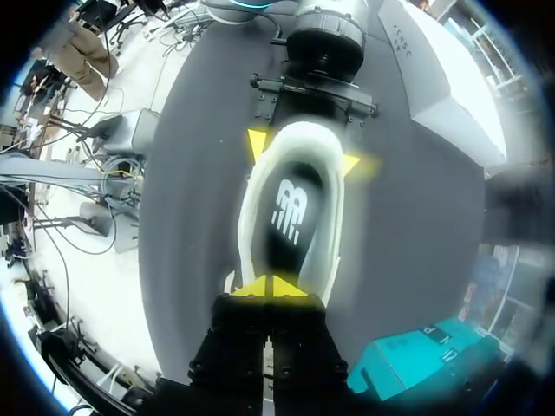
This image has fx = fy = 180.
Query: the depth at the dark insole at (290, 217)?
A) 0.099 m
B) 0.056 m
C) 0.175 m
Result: C
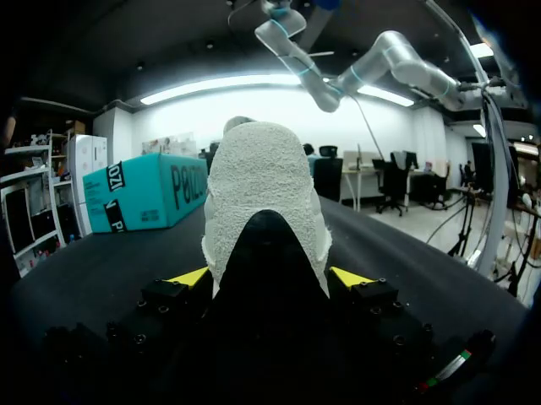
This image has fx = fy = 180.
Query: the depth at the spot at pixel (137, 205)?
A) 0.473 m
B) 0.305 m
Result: B
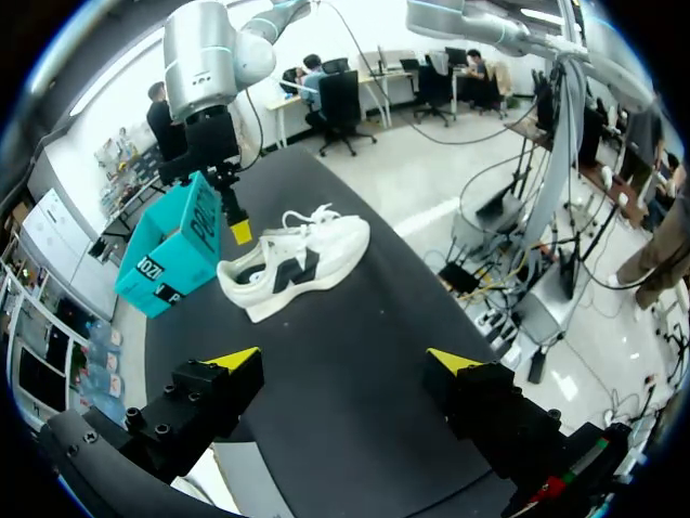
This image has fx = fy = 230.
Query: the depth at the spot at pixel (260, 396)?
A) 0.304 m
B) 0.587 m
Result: A
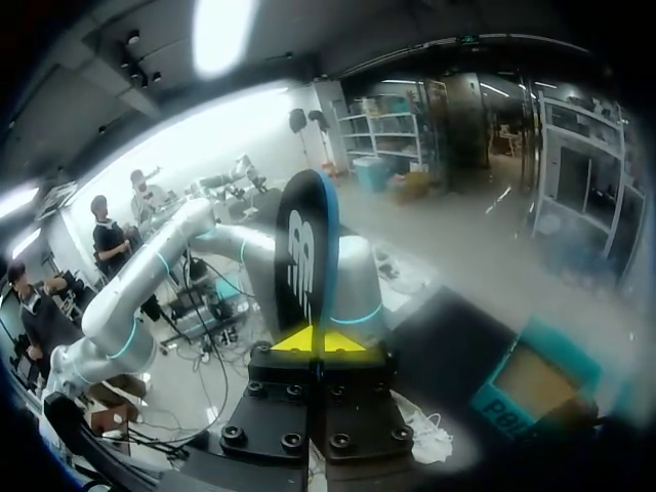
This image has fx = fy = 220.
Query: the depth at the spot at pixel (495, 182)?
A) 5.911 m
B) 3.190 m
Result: B
